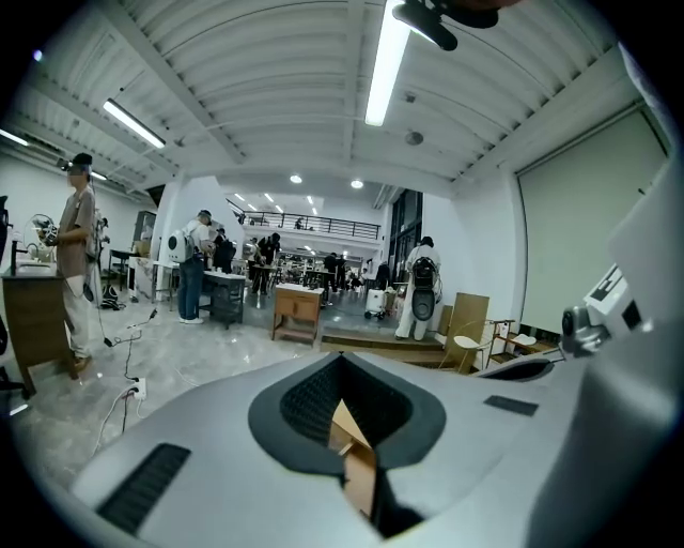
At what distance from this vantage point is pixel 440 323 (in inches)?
91.80

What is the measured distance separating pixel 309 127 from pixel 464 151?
2.10 meters

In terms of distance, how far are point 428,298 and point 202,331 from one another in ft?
10.04

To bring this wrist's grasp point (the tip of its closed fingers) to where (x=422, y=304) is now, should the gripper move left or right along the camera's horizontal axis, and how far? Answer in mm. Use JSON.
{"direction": "right", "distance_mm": 1106}

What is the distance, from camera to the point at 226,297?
220.7 cm

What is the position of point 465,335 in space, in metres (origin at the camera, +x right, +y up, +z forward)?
(1.683, -0.839, 1.777)

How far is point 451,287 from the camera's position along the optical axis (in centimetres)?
231.5

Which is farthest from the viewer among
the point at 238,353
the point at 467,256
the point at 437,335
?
the point at 437,335

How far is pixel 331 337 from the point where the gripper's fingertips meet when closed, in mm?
2080

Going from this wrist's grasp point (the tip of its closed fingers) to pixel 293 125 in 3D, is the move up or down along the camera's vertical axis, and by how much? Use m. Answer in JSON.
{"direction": "up", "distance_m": 1.983}

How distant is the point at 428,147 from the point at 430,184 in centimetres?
74.4

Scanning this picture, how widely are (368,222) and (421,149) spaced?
3054 millimetres

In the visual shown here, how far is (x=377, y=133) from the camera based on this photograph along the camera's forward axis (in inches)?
65.31

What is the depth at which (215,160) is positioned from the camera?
212.7 cm

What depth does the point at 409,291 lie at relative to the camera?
7.063 ft

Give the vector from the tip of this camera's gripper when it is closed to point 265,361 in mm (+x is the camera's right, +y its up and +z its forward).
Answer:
(-777, -854, 1351)

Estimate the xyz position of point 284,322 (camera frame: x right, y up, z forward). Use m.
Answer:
(-0.828, -0.739, 2.288)

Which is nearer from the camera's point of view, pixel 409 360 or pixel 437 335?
pixel 409 360

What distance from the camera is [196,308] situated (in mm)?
1859

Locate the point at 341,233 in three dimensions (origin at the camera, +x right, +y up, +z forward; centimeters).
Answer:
(3.5, 119.8, 482.7)

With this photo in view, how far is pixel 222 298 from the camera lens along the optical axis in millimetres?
2220

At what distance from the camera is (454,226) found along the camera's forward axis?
2374 millimetres

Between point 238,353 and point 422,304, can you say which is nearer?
point 238,353

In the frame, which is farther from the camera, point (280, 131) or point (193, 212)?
point (193, 212)

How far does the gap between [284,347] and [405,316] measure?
5.474 feet

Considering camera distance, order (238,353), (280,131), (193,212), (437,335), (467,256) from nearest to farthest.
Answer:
(238,353) → (280,131) → (467,256) → (437,335) → (193,212)

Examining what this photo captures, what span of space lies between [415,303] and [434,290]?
34.5 cm
